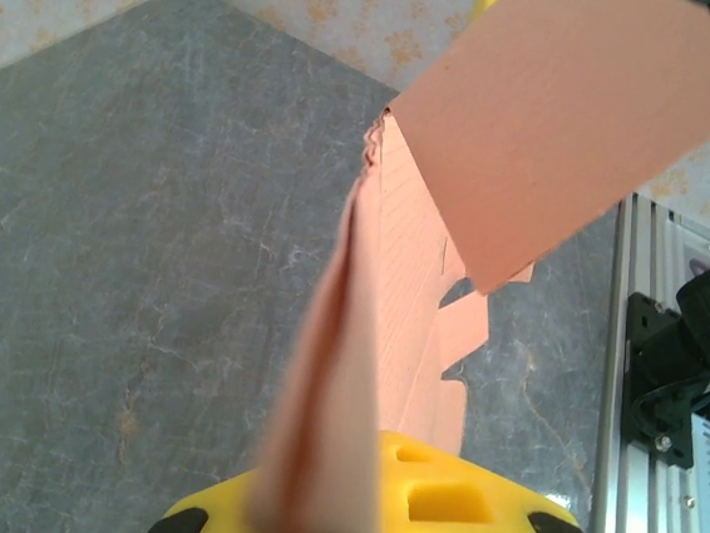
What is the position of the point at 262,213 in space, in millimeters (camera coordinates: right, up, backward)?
(-93, 53, -500)

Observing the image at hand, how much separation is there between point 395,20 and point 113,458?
0.641 m

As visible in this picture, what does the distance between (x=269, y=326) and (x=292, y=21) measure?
0.548m

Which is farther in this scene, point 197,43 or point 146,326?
point 197,43

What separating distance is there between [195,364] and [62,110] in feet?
1.045

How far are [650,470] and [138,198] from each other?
0.540 meters

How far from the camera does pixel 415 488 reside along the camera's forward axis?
70 millimetres

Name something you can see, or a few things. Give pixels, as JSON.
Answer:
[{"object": "cardboard", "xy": [553, 109]}]

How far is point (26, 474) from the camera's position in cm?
31.3

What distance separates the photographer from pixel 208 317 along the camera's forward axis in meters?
0.414

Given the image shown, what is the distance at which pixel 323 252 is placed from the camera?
49.1 cm

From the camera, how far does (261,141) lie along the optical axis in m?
0.566

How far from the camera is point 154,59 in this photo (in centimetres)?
59.9

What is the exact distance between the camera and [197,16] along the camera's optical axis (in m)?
0.683

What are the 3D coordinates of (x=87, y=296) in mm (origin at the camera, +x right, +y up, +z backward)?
(-215, -24, -396)

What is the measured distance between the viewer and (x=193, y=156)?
52.2 cm

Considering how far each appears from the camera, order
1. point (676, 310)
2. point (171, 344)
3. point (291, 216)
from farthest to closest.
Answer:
point (676, 310), point (291, 216), point (171, 344)

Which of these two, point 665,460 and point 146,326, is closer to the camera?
point 146,326
